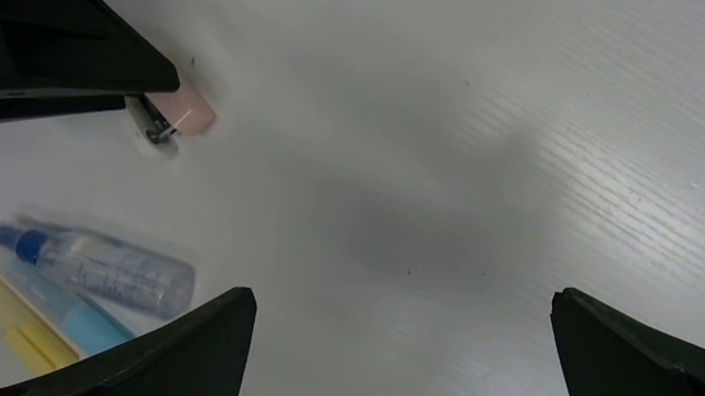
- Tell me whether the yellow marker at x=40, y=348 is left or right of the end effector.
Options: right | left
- left
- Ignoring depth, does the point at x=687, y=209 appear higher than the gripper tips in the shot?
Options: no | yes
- yes
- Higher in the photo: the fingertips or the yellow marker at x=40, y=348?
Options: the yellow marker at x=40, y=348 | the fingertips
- the fingertips
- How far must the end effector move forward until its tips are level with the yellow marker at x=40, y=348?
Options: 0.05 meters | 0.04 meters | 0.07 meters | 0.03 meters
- 0.07 meters
